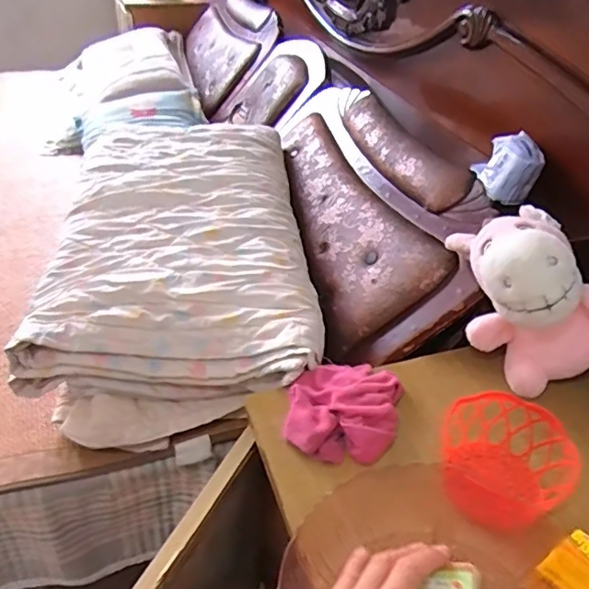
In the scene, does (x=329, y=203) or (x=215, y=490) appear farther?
(x=329, y=203)

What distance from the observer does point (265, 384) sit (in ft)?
2.394

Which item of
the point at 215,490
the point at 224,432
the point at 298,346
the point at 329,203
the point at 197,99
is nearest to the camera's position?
the point at 215,490

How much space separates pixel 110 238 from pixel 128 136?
0.991 feet

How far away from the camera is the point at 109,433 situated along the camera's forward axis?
2.336 ft

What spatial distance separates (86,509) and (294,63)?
1100 millimetres

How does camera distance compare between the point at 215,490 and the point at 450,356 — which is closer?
the point at 215,490

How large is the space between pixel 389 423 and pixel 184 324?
0.295m

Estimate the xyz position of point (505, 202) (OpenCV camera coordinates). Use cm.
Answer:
(30.0, -13.1, 77.9)

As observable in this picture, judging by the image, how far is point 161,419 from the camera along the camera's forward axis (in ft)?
2.461

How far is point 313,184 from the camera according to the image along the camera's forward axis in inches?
40.84

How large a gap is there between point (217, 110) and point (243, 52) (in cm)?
18.4

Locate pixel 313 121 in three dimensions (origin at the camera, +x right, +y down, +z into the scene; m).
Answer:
(0.041, -0.370, 1.174)

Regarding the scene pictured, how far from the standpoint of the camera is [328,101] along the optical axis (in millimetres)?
1185

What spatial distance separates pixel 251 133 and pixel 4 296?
566 mm

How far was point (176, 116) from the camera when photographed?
1.429 metres

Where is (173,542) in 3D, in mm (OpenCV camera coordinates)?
(-125, 257, 566)

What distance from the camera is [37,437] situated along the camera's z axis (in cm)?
74.7

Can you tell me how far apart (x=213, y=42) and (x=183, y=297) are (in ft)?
4.202

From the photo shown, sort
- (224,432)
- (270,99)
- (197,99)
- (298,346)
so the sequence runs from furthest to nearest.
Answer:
(197,99) → (270,99) → (224,432) → (298,346)

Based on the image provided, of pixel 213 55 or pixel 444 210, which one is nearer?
pixel 444 210

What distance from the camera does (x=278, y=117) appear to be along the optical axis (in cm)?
130.4

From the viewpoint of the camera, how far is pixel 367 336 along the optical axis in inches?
31.44
